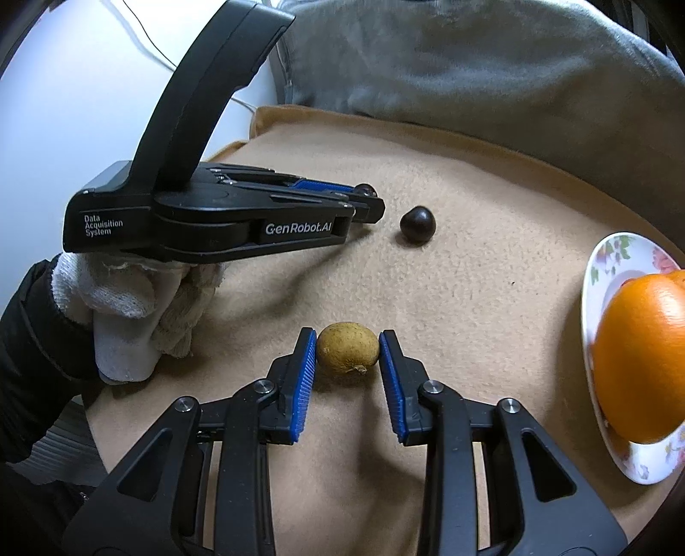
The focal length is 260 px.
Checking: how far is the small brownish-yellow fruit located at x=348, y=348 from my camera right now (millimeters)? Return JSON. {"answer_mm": 117}
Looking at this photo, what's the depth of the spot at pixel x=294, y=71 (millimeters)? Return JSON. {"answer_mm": 308}
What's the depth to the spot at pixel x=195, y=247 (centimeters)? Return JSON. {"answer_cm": 7.4}
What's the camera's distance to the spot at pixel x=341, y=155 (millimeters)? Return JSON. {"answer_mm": 269}
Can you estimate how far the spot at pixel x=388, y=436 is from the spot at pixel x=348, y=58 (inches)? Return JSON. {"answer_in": 14.6}
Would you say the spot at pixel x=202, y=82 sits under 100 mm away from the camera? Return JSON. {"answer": true}
